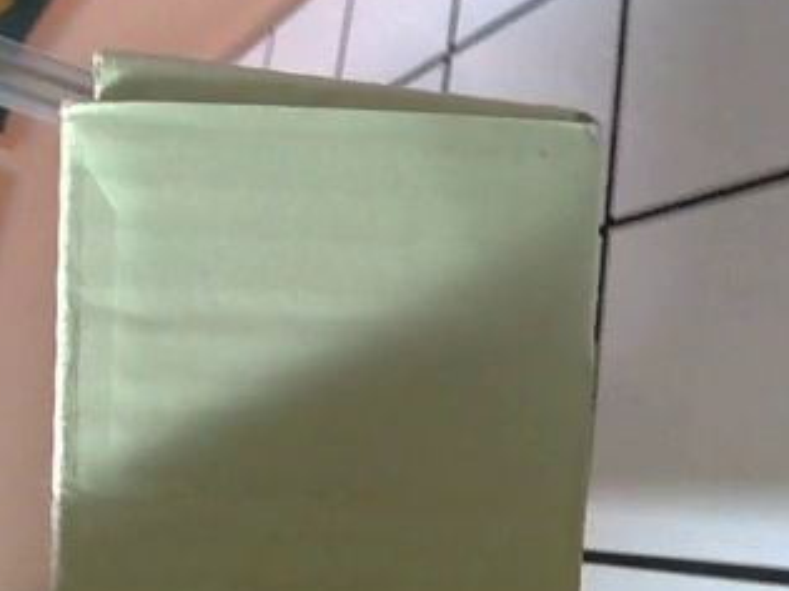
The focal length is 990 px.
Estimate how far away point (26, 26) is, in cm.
75.7
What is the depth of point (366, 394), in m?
0.07
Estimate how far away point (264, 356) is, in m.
0.07
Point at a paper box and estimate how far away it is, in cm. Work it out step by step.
Location: (331, 281)
Opposite edges: (55, 480), (584, 492)
Span in the image = √((584 − 55)² + (492 − 480)²) = 529 px
True span ≈ 4.0 cm
Depth = focal length × true span ÷ span in the image = 990 × 4.0 ÷ 529 = 7.5 cm
